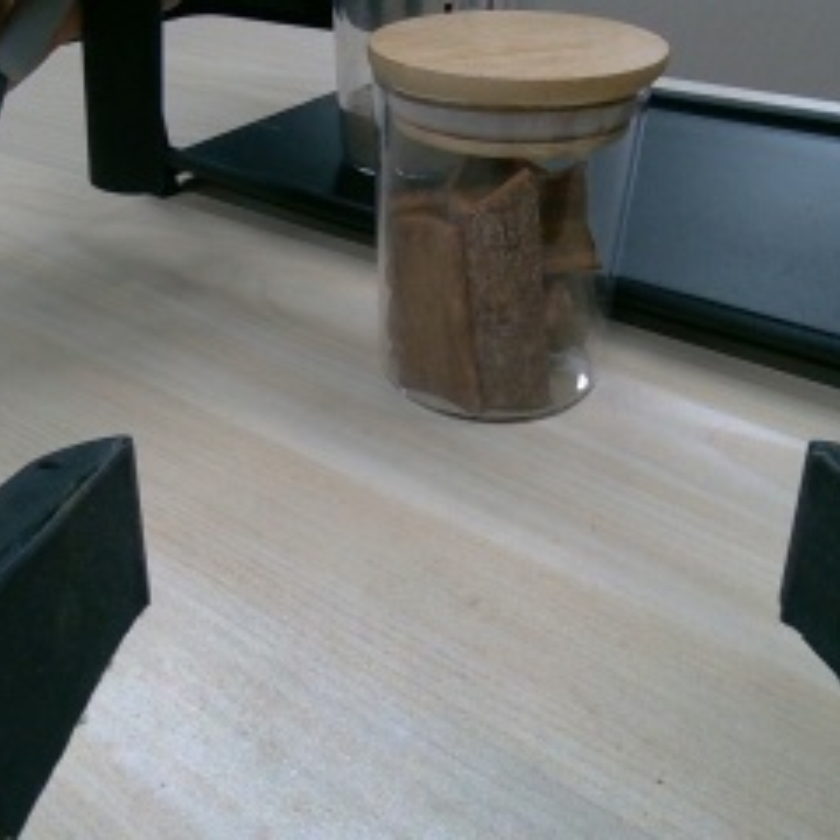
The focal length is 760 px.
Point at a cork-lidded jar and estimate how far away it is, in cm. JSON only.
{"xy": [512, 89], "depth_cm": 14.9}
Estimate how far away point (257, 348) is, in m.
0.234
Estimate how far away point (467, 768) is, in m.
0.130
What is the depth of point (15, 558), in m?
0.066
